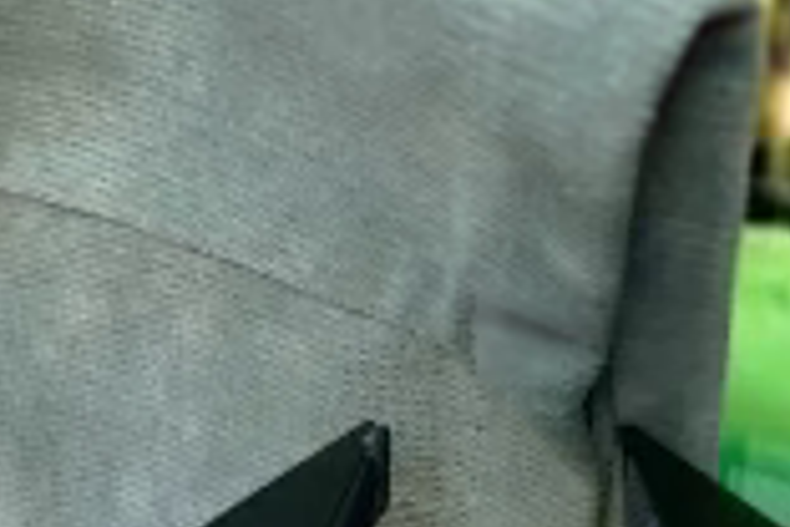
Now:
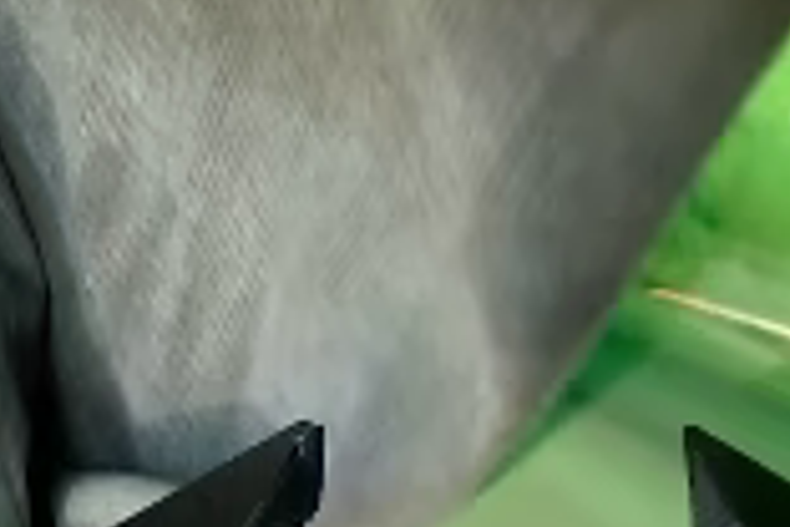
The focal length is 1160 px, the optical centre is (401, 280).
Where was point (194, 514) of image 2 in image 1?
on the gripper
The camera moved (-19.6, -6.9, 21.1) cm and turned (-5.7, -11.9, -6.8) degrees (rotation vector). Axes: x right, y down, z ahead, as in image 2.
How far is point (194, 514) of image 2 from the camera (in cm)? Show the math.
In image 1: it moves with the camera, so can't triangulate
Depth by eye ≈ 13.1 cm
